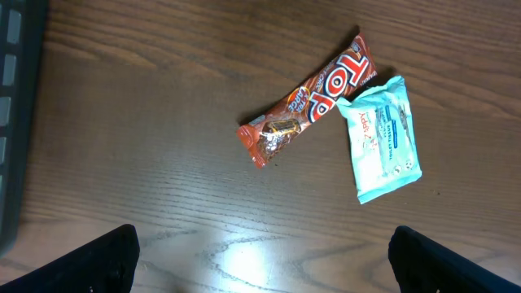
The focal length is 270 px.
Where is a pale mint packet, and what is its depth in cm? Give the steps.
Location: (377, 114)
Opposite edges: (350, 146), (412, 132)
Size in pixels = √((412 - 350)² + (146 - 132)²) = 64 px
Actual size ≈ 6.9 cm
Distance = focal length × actual size / size in pixels = 270 × 6.9 / 64 = 29.1 cm
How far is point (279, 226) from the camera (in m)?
0.33
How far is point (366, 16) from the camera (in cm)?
29.9
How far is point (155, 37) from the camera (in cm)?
28.0
